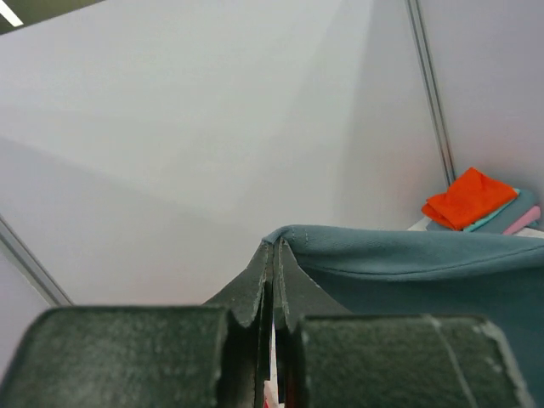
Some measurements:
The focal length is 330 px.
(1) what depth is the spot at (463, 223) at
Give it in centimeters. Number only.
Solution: 92.2
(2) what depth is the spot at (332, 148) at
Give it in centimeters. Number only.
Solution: 98.6
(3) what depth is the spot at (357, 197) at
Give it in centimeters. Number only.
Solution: 105.8
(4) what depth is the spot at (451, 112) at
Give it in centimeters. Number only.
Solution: 106.2
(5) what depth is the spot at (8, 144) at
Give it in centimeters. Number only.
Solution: 67.4
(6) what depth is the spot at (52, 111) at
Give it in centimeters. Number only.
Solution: 69.2
